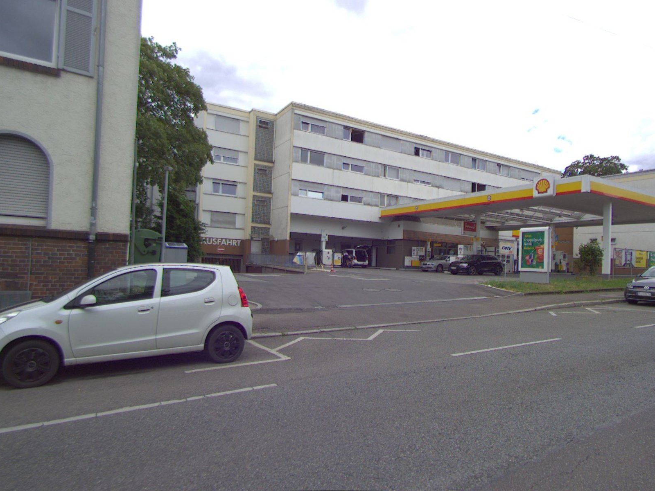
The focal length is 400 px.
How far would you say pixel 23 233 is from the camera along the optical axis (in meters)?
8.03

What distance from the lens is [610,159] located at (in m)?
56.6

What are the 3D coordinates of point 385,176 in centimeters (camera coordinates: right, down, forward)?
(558, -631, 3832)

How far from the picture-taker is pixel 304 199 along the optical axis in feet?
112

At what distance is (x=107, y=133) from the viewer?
8.83 meters

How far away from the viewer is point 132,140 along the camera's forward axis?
31.2 feet

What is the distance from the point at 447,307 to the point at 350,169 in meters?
26.2

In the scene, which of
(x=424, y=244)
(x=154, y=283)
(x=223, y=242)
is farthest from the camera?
(x=424, y=244)

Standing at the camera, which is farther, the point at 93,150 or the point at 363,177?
the point at 363,177

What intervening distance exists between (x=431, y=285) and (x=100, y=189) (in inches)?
470

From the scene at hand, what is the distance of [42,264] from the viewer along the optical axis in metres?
8.19

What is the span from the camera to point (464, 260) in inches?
1065

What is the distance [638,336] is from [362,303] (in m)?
6.47

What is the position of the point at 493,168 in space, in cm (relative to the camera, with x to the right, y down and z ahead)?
(1909, -854, 4616)

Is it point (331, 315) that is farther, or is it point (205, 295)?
point (331, 315)

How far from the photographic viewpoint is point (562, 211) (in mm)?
33164

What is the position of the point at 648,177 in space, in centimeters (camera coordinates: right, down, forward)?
(3208, -651, 3970)

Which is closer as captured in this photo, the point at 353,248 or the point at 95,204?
the point at 95,204

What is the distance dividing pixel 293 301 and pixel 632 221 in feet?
143

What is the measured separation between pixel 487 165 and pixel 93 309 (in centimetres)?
4669

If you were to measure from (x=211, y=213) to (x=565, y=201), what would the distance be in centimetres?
2740

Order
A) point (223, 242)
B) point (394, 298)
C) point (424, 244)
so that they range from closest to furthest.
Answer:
1. point (394, 298)
2. point (223, 242)
3. point (424, 244)

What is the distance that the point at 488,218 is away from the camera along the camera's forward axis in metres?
42.2
